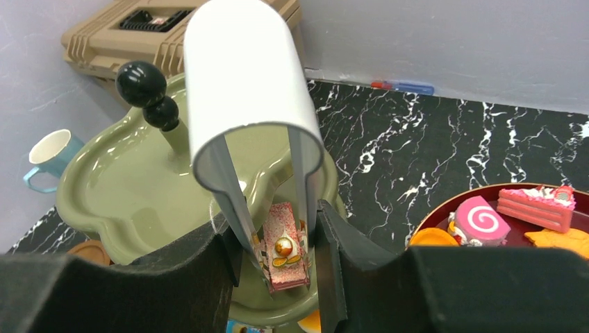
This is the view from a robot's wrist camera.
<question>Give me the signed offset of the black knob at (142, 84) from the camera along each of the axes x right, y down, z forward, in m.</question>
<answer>(-0.092, -0.051, 0.179)</answer>
